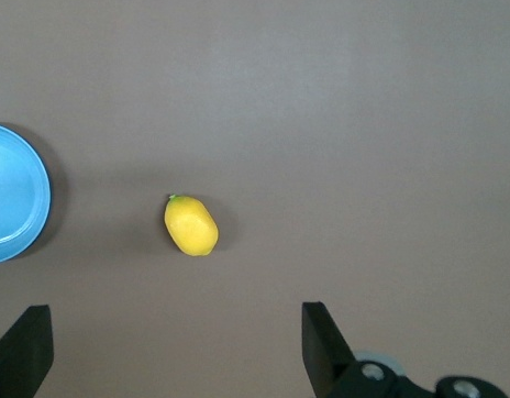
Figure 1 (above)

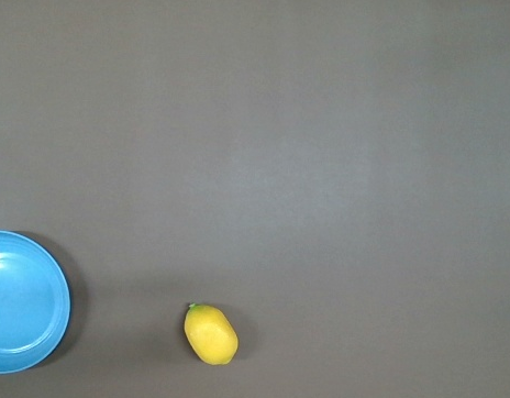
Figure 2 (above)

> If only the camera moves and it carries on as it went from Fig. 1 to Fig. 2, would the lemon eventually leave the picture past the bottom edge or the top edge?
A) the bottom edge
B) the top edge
A) the bottom edge
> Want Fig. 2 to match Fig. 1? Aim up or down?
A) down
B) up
A) down
